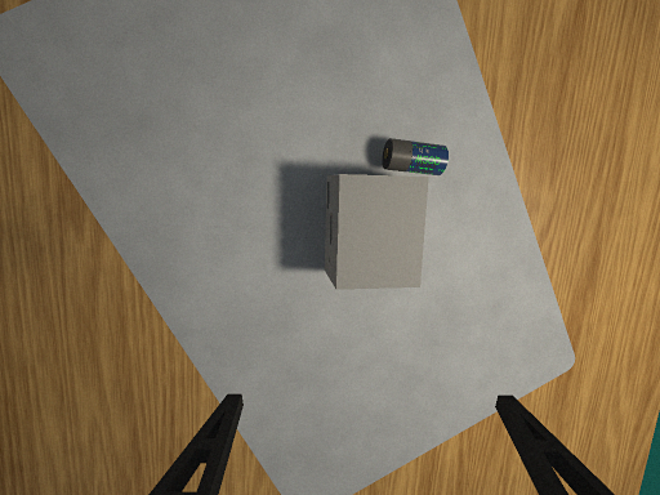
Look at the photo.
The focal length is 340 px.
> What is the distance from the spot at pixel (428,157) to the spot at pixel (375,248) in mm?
92
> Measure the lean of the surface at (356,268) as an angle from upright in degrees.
90
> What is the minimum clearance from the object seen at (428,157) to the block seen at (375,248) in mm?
5
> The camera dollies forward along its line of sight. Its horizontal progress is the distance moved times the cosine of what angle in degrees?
76
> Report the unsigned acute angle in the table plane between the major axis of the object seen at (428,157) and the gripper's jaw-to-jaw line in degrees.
6
